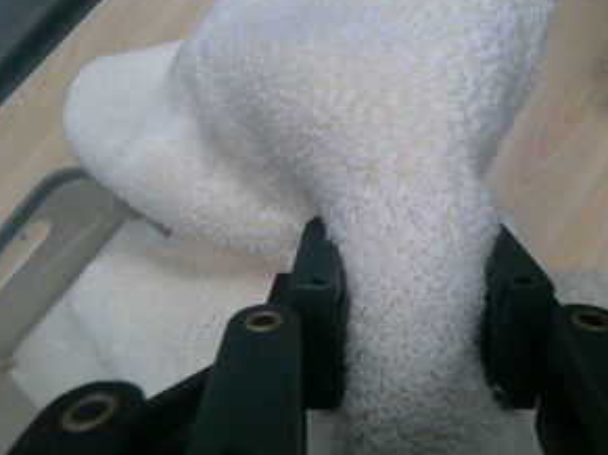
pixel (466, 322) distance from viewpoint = 8 cm.
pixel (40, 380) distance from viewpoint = 38 cm.
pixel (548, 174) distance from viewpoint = 35 cm.
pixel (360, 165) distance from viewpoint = 8 cm.
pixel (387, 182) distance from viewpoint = 8 cm.
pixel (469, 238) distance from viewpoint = 8 cm.
